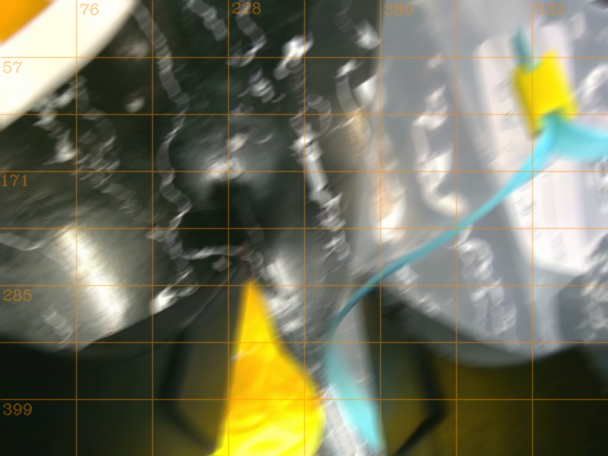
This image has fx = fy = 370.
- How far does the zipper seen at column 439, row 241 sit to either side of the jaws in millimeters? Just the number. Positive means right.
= 86
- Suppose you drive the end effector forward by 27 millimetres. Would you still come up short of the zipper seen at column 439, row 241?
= yes
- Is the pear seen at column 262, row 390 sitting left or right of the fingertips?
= left
